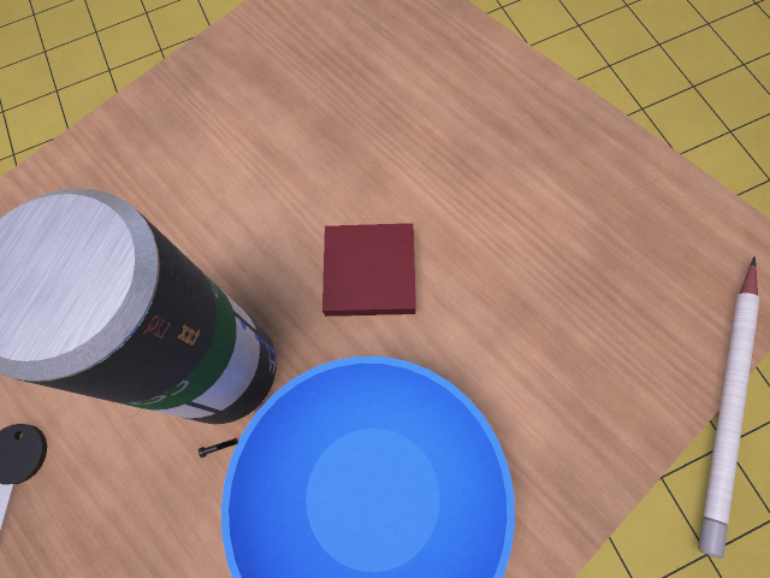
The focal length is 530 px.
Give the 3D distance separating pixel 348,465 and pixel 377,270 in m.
0.09
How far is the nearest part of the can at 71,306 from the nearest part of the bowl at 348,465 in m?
0.01
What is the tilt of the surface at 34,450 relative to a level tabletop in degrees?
1
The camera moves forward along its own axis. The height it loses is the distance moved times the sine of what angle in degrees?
71
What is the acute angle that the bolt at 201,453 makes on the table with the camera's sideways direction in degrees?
18
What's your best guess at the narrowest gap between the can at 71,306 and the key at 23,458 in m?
0.06
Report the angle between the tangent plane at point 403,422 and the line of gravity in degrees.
51
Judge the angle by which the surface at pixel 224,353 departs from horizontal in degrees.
90
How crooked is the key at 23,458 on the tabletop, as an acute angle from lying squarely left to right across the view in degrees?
78
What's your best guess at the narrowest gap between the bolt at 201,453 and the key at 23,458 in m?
0.07
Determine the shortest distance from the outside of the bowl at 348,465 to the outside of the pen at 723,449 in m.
0.09
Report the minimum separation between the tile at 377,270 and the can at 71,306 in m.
0.03
